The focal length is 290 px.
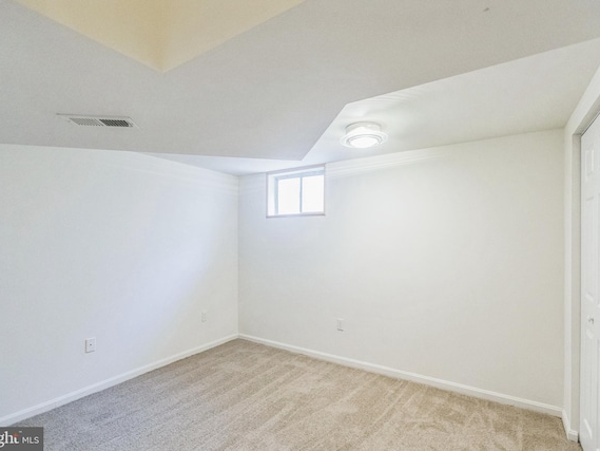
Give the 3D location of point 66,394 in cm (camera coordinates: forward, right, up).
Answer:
(256, -198, -144)

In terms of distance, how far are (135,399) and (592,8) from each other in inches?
140

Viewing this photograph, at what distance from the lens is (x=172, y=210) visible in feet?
11.4

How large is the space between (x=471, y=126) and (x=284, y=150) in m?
1.49

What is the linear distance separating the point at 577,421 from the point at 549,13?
2.63 meters

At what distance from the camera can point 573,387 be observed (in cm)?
203

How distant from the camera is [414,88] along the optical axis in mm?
1711

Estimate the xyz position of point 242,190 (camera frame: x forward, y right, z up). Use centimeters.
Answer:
(426, -83, 50)

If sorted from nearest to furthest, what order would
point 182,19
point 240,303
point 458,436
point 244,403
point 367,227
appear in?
point 182,19, point 458,436, point 244,403, point 367,227, point 240,303

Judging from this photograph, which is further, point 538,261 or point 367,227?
point 367,227

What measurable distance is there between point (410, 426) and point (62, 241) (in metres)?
3.19

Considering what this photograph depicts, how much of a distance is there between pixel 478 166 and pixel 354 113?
1382 millimetres

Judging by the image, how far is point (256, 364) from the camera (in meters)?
3.30

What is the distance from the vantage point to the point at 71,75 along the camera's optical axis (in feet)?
3.79

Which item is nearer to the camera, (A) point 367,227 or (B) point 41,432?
(B) point 41,432

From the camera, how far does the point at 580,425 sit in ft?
6.48

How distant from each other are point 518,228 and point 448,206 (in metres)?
0.58

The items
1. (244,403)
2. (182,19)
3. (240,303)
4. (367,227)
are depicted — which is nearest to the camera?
(182,19)

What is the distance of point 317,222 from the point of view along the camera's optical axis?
358cm

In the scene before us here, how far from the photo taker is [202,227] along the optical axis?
3.83 meters

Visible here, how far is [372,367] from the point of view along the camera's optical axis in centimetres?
312

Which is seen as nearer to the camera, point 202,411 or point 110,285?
point 202,411

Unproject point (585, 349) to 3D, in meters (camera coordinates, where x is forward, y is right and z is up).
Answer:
(1.90, 1.90, -0.82)
